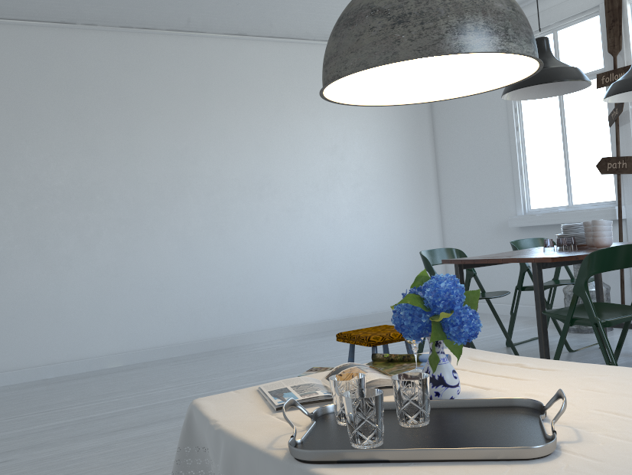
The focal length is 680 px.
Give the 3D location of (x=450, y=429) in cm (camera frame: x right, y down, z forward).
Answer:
(31, 45, 159)

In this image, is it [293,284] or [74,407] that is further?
[293,284]

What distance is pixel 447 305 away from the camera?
1.77 meters

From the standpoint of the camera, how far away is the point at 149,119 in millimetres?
7543

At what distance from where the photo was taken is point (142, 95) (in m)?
7.52

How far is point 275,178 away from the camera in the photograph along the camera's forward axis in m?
8.27

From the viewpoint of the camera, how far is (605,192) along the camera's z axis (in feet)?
23.8

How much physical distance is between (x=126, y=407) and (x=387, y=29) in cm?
439

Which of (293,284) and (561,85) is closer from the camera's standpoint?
(561,85)

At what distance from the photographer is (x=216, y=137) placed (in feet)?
26.0

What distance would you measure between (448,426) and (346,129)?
7426 millimetres

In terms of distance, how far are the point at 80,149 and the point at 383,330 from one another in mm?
4344

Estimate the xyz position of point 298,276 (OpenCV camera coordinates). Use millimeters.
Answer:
(-213, 486, 8374)

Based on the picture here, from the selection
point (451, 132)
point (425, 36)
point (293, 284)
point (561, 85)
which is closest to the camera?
point (425, 36)

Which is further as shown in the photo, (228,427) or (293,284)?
(293,284)

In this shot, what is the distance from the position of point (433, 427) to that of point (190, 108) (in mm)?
6685

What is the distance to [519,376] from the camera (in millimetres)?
2104

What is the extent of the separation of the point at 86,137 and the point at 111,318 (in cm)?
195

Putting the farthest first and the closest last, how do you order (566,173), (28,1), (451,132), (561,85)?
(451,132), (566,173), (28,1), (561,85)

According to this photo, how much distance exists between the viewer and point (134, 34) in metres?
7.50

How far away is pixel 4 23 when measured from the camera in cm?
684

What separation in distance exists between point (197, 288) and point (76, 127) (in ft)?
7.17

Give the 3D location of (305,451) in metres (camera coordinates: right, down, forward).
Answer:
(-0.02, 0.46, 1.46)
